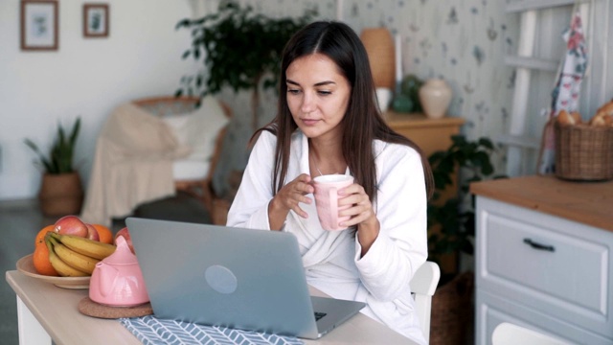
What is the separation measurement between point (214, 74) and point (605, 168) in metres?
2.76

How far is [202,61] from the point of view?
7.01 meters

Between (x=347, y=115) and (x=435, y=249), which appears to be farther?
(x=435, y=249)

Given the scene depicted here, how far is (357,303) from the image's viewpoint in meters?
1.63

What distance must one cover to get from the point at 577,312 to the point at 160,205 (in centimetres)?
458

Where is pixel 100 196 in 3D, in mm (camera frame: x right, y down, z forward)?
(-1450, 172, 5824)

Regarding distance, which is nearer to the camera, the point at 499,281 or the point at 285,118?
the point at 285,118

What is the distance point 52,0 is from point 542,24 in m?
4.55

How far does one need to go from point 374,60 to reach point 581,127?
1.51 m

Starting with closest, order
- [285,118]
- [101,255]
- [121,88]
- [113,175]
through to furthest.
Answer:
[101,255] → [285,118] → [113,175] → [121,88]

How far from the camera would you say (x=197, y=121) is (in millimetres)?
6172

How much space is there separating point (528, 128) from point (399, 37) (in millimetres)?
961

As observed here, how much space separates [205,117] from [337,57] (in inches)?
170

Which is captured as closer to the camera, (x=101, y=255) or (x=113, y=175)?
(x=101, y=255)

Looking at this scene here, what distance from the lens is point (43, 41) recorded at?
6711 mm

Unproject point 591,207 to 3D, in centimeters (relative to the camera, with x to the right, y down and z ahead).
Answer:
(82, 10, 238)

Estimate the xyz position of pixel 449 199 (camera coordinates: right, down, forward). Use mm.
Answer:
(599, 114, 3465)

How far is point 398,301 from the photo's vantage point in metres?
1.88

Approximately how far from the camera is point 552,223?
2459mm

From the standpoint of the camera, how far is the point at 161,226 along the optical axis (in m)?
1.46

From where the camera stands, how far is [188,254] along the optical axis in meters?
1.46

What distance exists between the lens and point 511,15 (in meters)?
3.44

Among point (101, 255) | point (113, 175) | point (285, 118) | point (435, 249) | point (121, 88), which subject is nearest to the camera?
point (101, 255)
